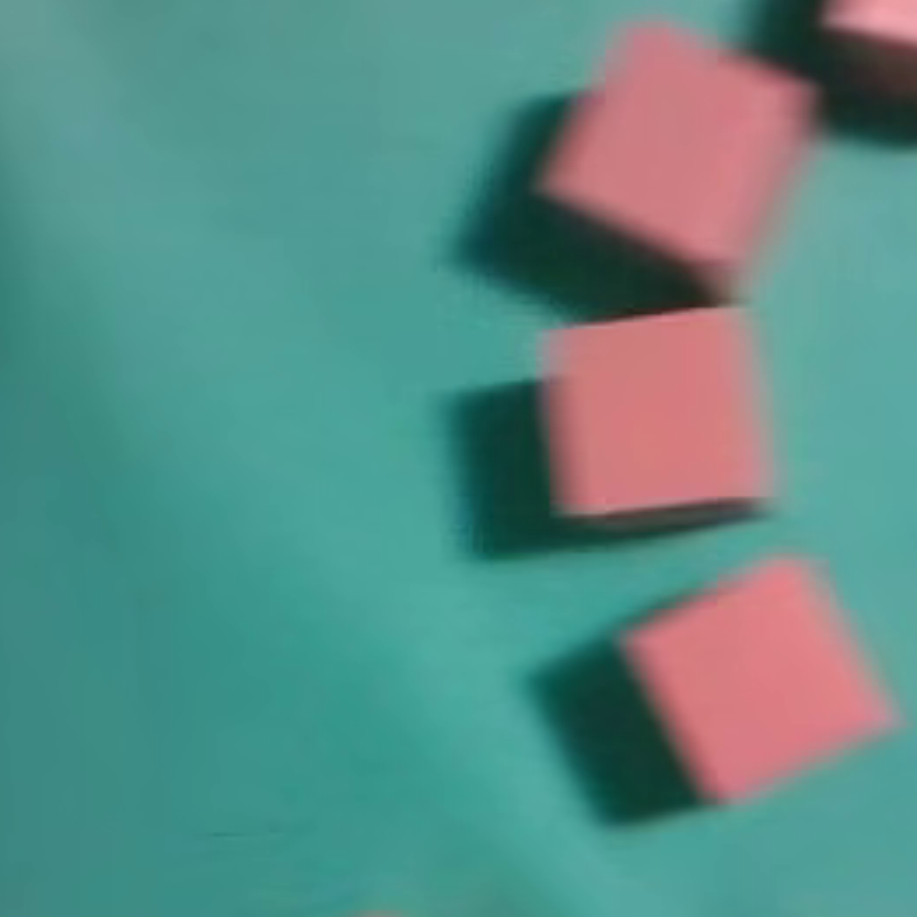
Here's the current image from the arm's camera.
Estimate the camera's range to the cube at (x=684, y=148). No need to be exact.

11 inches

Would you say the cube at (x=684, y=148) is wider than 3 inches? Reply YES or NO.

NO

